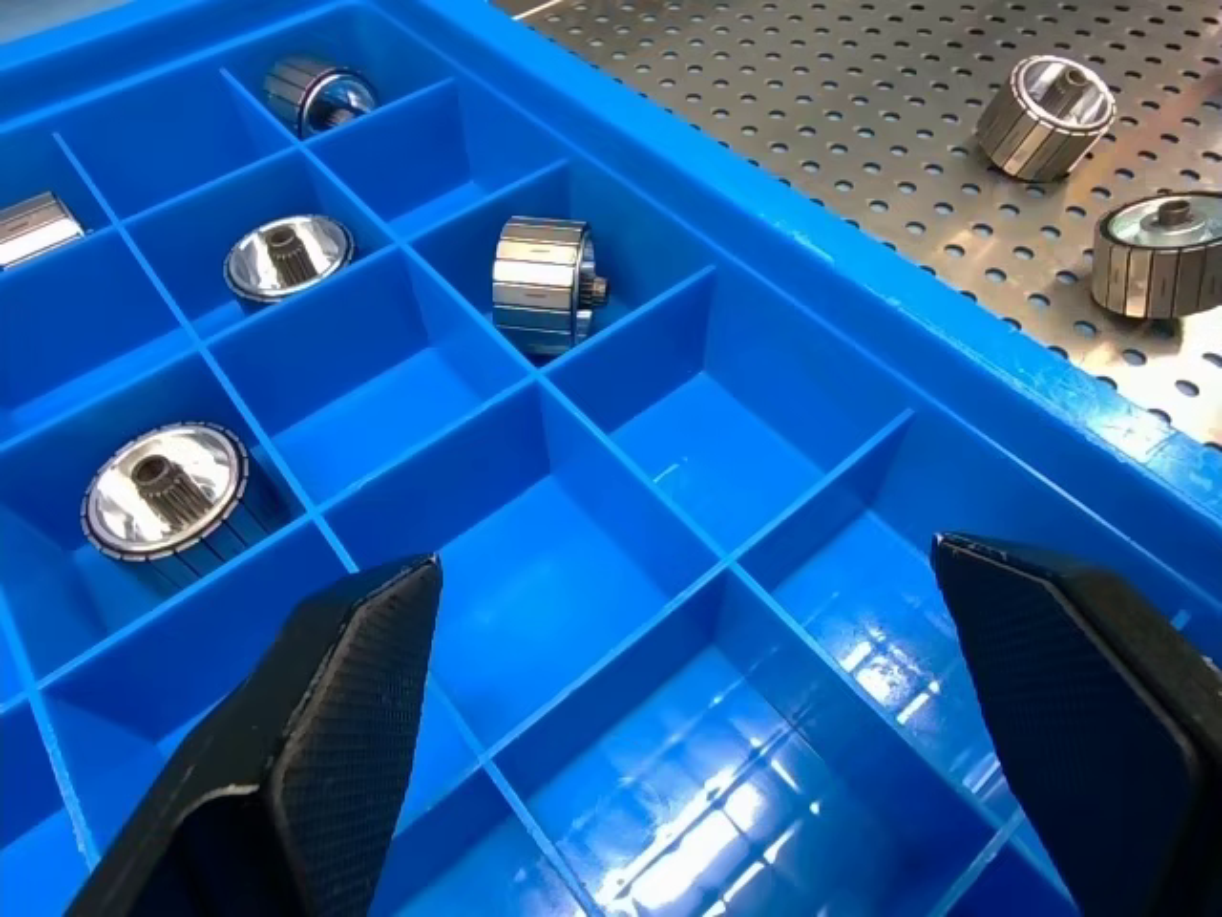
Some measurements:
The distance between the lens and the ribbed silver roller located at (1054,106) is 26.6 cm.
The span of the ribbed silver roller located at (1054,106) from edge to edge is 4.6 cm.
